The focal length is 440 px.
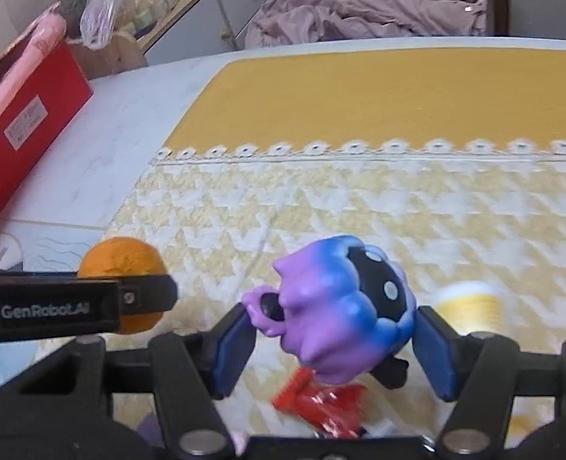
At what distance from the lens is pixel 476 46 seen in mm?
429

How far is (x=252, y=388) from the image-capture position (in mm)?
265

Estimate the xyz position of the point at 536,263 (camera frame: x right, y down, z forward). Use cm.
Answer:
(16.2, 2.3, 25.4)

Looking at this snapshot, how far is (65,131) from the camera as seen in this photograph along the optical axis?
60.8cm

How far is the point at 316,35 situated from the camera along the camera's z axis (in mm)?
873

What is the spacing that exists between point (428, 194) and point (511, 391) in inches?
10.49

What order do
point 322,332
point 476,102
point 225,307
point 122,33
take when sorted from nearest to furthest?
point 322,332 → point 225,307 → point 476,102 → point 122,33

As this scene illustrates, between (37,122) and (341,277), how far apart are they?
0.60 metres

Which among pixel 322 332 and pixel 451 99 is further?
pixel 451 99

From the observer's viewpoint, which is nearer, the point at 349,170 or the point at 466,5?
the point at 349,170

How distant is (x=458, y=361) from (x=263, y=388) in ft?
0.61

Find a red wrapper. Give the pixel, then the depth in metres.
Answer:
(325, 402), 0.224 metres

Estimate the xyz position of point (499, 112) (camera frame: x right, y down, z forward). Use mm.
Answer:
(190, -104, 352)

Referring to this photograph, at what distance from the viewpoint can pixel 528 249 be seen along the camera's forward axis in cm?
26.3

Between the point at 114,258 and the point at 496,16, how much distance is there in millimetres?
918

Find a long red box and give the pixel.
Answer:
(9, 143)

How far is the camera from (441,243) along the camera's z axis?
28.9 cm

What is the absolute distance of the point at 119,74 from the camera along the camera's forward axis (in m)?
0.68

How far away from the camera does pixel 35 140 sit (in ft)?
1.87

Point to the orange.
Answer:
(122, 265)
